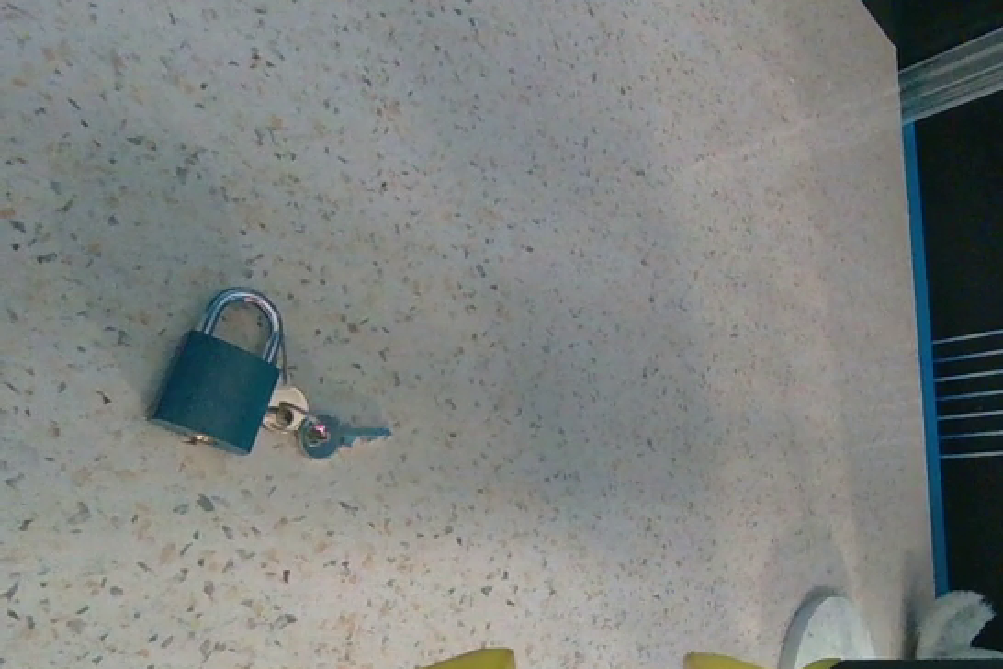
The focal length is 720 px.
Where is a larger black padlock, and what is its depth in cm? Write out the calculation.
Position in the image: (217, 390)
Opposite edges: (197, 441), (257, 292)
Apparent size = √((257 - 197)² + (441 - 292)²) = 161 px
Actual size ≈ 4.3 cm
Distance = focal length × actual size / apparent size = 720 × 4.3 / 161 = 19.2 cm
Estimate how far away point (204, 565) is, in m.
0.18
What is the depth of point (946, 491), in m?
0.66
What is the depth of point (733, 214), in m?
0.40
